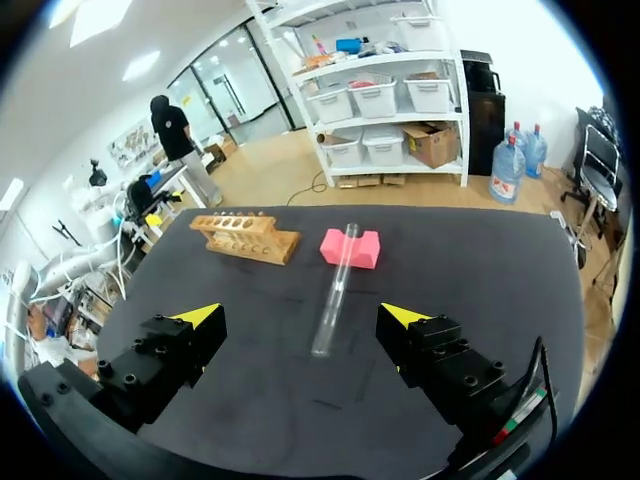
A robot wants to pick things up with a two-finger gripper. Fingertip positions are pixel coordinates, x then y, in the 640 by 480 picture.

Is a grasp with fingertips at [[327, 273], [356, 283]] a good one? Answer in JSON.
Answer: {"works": true}

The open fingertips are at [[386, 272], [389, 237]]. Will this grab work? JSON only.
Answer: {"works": false, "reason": "slips"}

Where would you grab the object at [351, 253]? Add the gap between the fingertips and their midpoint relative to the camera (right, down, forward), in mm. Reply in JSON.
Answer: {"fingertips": [[322, 258], [377, 266]], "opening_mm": 90, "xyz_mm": [62, 45, 315]}

